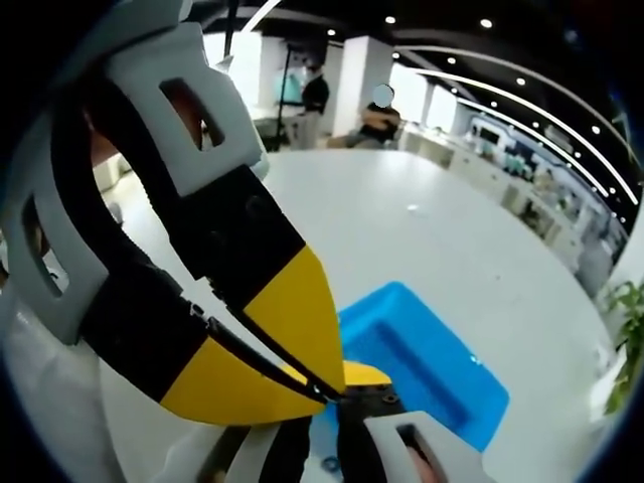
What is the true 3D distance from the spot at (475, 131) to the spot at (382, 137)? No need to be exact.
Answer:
3.16 m
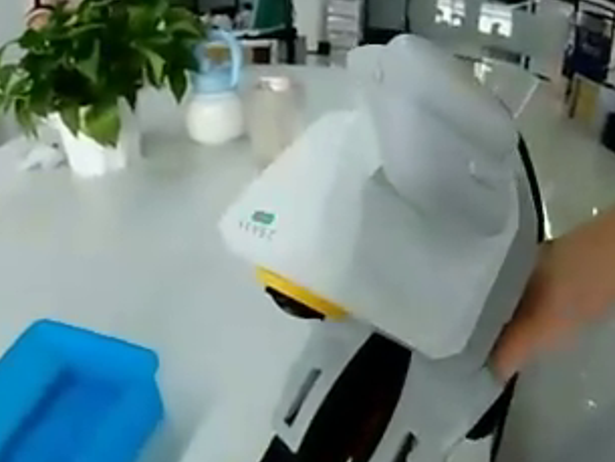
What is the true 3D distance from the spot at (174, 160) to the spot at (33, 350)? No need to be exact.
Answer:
0.47 m
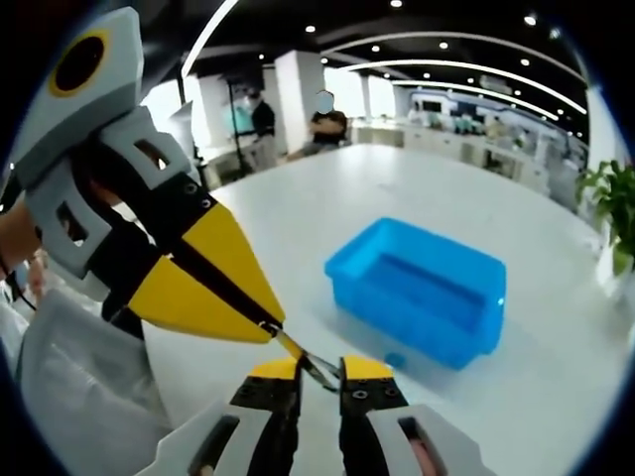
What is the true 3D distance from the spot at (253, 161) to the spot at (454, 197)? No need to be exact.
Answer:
2.01 m
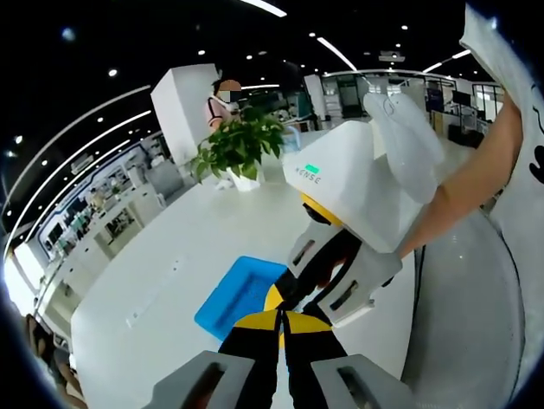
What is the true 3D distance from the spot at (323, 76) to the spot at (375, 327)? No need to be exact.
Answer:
6.12 m
